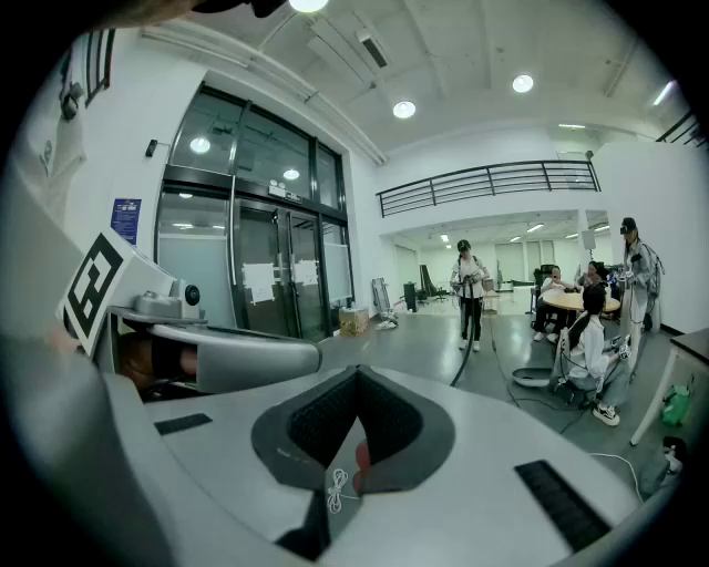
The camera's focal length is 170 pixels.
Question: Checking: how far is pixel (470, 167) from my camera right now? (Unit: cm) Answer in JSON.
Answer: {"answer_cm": 333.4}

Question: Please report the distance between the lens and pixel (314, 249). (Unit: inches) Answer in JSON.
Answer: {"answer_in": 120.4}

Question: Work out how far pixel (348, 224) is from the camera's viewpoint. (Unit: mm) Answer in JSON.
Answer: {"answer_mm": 3902}

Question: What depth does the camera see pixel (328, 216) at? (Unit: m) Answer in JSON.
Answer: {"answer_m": 3.354}

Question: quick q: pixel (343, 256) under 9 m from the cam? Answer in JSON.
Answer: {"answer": true}

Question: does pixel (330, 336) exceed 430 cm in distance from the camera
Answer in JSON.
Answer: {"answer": false}

